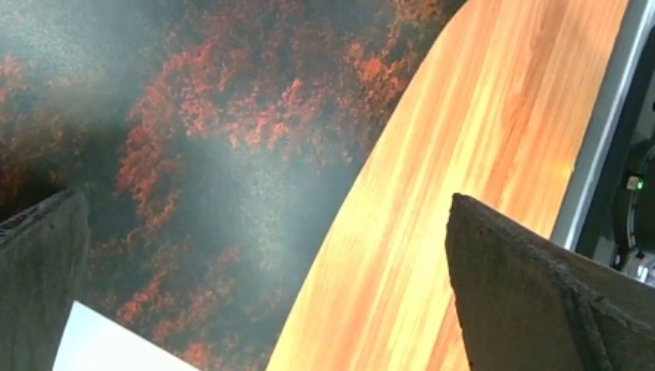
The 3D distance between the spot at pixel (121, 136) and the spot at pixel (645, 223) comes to 31.2 centimeters.
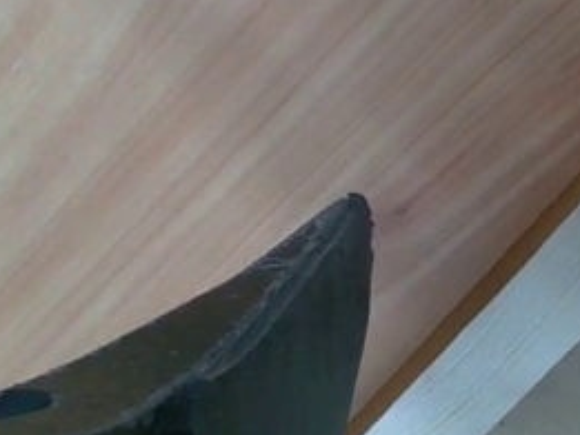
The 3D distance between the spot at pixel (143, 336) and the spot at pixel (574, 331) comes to 7.7 centimeters.
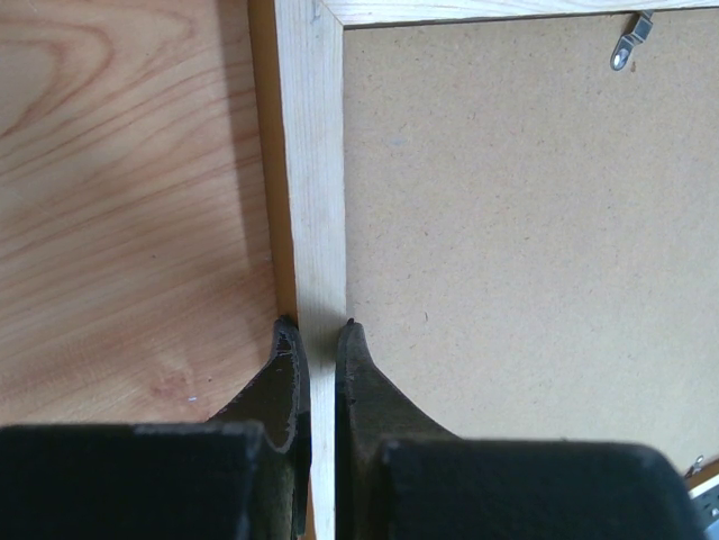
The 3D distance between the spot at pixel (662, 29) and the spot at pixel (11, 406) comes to 23.4 centimeters.
